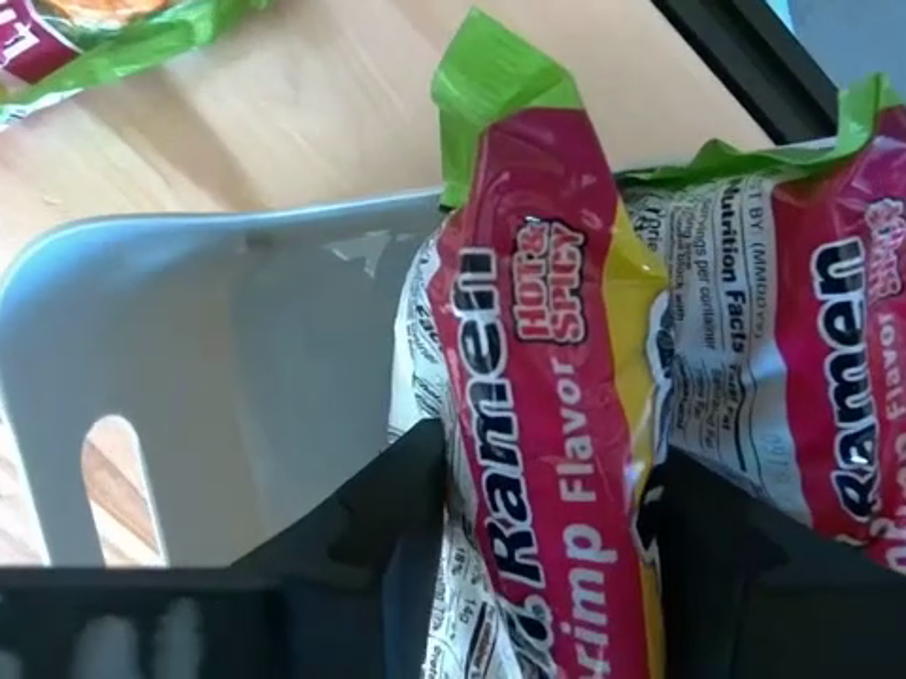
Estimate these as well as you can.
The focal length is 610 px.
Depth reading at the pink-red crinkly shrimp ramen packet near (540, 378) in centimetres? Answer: About 8 centimetres
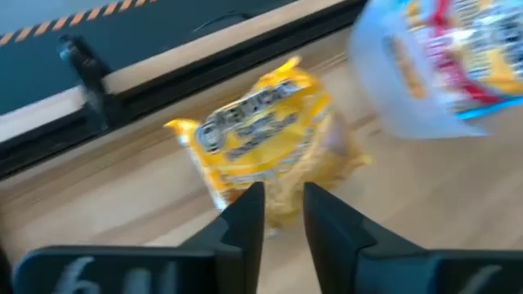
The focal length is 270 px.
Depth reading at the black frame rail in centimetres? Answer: About 21 centimetres
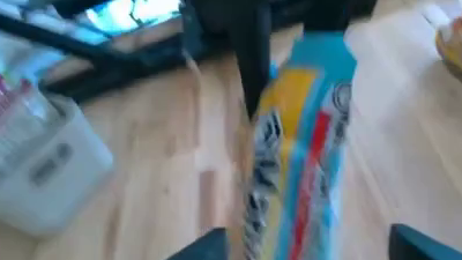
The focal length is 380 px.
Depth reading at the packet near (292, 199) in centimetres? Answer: About 14 centimetres
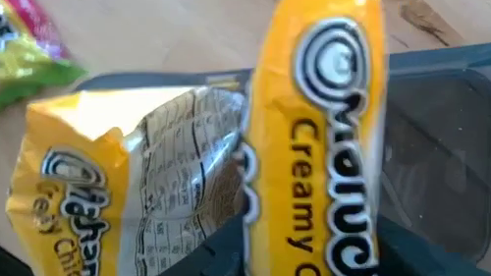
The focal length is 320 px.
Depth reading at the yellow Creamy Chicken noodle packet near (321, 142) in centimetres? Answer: About 6 centimetres
